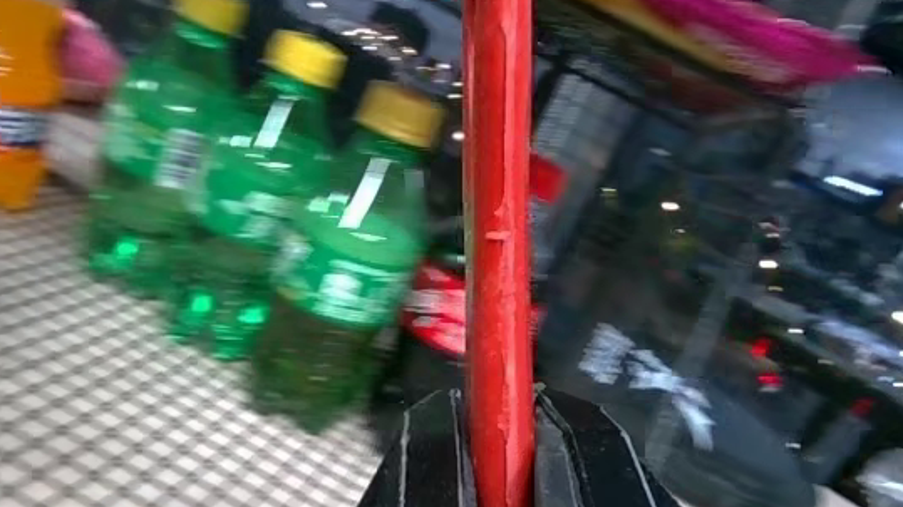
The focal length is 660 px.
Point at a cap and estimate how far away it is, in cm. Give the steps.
Pixel: (399, 114)
Edge pixels: (364, 99), (438, 130)
Apparent size = √((438 - 364)² + (130 - 99)²) = 80 px
True size ≈ 3.2 cm
Distance from the camera = focal length · true size / apparent size = 660 · 3.2 / 80 = 26.4 cm
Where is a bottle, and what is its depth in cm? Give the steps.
Pixel: (350, 253)
Edge pixels: (287, 412), (412, 92)
Apparent size = √((412 - 287)² + (412 - 92)²) = 344 px
True size ≈ 15.3 cm
Distance from the camera = focal length · true size / apparent size = 660 · 15.3 / 344 = 29.4 cm
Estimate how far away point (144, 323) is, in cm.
33.9
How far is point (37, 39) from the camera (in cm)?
32.7
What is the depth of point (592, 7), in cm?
18.9
